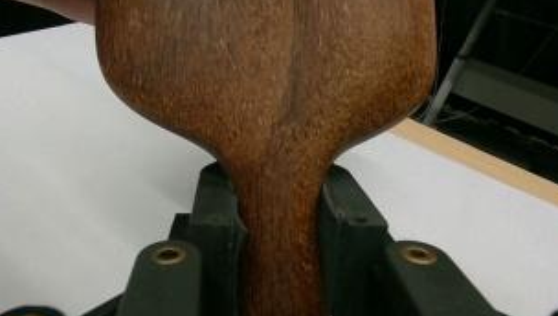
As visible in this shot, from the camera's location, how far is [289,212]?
0.089 meters

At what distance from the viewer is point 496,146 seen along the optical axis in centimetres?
188.2

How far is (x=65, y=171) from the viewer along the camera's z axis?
288 mm

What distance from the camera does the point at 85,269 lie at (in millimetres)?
227

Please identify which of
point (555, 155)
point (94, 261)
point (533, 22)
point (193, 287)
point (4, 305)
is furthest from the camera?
point (555, 155)

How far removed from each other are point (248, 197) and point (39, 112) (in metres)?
0.327

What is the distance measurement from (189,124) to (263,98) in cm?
1.8

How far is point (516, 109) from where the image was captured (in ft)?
5.245

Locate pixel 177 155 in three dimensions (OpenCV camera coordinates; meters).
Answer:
(-0.087, -0.002, 0.334)

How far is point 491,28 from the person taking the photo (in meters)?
1.620

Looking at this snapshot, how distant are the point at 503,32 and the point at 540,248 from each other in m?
1.519

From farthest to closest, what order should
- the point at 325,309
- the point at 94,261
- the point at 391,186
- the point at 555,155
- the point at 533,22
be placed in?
the point at 555,155 > the point at 533,22 > the point at 391,186 > the point at 94,261 > the point at 325,309

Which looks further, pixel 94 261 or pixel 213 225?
pixel 94 261

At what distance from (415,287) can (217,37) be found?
0.066m

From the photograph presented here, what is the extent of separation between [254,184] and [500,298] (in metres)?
0.265

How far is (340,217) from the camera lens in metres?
0.078

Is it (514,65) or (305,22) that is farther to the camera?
(514,65)

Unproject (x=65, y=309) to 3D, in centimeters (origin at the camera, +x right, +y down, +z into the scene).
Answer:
(-11.7, 8.3, 20.4)

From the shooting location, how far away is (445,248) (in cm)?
31.4

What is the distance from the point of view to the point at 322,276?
86 mm

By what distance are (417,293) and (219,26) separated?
68mm

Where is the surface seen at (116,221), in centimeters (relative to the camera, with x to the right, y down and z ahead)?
(-11.1, 4.3, 26.2)

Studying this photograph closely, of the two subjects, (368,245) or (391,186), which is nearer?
(368,245)
